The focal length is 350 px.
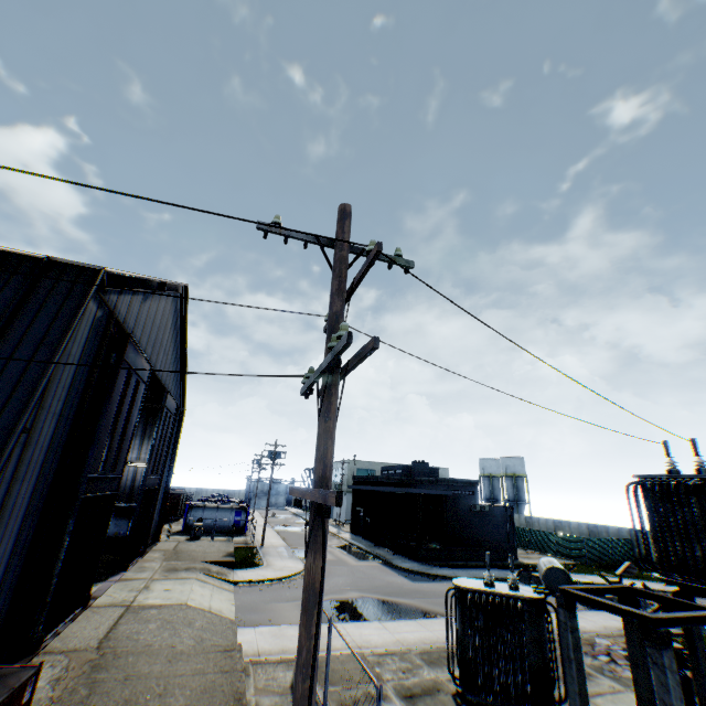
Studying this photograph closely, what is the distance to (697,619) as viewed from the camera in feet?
24.7

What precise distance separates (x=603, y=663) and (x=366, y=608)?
408 inches

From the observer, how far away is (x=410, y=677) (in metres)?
11.6

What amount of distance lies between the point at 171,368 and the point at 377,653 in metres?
20.1

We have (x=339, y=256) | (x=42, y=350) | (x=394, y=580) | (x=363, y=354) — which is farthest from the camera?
(x=394, y=580)

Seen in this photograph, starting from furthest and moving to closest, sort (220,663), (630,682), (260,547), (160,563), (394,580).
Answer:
(260,547) → (394,580) → (160,563) → (630,682) → (220,663)

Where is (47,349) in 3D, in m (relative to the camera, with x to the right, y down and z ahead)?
(-7.76, -0.10, 8.98)

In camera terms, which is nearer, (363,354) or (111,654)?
(363,354)

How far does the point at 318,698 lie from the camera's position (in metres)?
10.2

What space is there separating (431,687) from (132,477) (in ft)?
91.4

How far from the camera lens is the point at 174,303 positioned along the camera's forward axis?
22.0 m

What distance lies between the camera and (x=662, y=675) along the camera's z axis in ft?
22.3

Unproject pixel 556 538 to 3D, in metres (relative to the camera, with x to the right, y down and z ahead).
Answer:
(22.13, 20.21, 38.38)

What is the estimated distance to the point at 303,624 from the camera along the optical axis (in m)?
3.34

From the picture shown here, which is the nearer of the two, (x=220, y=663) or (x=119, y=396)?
(x=220, y=663)

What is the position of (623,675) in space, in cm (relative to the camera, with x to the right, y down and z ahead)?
(970, 1156, 1265)

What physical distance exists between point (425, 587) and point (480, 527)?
45.1ft

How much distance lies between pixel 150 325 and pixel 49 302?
27.0 feet

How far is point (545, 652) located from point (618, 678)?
4.84 meters

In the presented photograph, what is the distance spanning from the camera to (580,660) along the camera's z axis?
27.9ft

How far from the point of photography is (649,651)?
7047 mm

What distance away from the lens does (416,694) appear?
10680 millimetres

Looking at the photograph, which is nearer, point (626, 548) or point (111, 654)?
point (111, 654)
